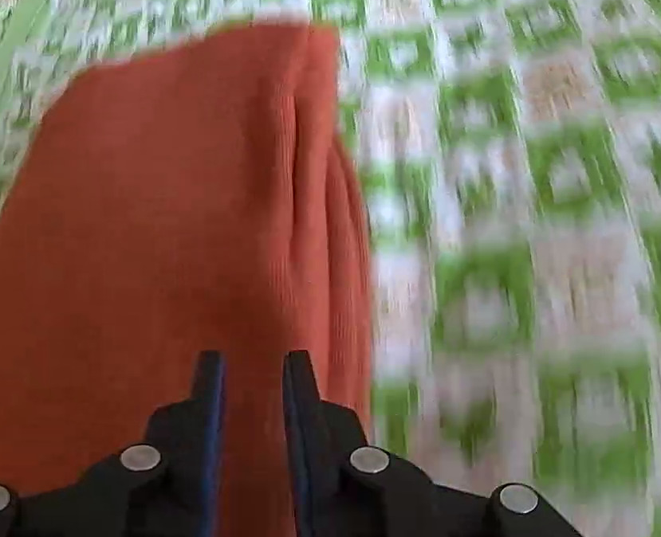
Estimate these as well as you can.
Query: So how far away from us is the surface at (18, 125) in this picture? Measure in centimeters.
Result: 37.3
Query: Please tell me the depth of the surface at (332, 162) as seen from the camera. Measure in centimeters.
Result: 18.5
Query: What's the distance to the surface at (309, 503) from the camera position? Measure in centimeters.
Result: 7.6
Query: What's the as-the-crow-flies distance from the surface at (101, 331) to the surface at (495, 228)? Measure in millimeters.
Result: 154
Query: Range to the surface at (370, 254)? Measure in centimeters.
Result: 19.5
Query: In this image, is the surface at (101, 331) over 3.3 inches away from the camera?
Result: Yes.
